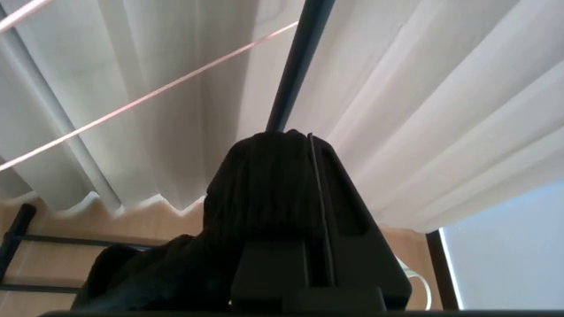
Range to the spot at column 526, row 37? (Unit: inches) Looking through the camera, the spot at column 526, row 37 is about 19.3 inches away.
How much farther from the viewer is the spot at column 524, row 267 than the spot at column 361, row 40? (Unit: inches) The depth gap between the spot at column 361, row 40 and the farther spot at column 524, row 267 is 18.0 inches.
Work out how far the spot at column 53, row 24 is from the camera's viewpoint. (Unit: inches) From the look of it, the spot at column 53, row 24 is 18.9 inches from the camera.
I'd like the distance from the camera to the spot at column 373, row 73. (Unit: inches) The z-distance from the camera to the spot at column 373, row 73 is 22.4 inches.
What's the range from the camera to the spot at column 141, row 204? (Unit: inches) The estimated depth of the spot at column 141, row 204 from the camera is 46.1 inches.
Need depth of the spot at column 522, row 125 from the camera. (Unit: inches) The estimated depth of the spot at column 522, row 125 from the camera is 27.3 inches.
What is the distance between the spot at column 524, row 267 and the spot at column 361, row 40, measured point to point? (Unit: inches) The actual distance between the spot at column 524, row 267 and the spot at column 361, row 40 is close to 39.7 inches.
